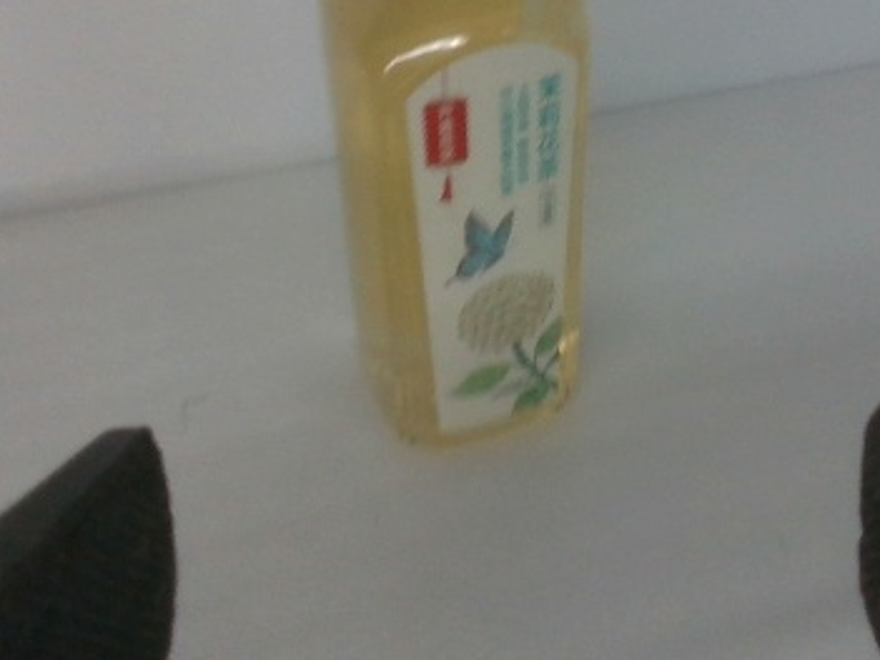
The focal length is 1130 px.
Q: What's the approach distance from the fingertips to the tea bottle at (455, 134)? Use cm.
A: 15.0
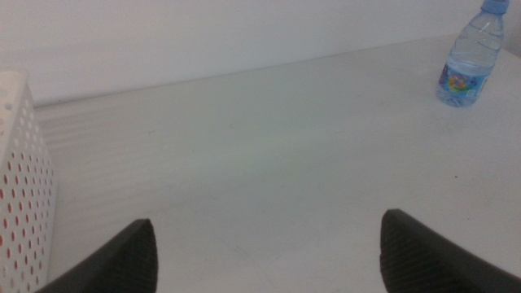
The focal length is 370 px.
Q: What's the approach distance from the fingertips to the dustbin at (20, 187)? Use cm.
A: 18.2
